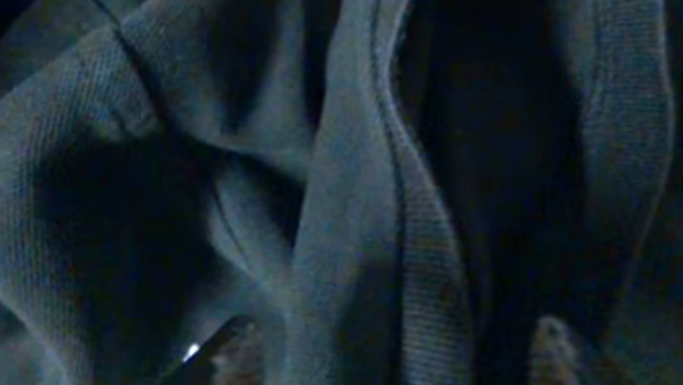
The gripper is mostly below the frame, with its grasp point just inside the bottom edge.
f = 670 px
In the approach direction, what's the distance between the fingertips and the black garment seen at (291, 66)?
0.062 m
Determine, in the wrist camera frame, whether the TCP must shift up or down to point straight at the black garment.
Up
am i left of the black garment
Nope
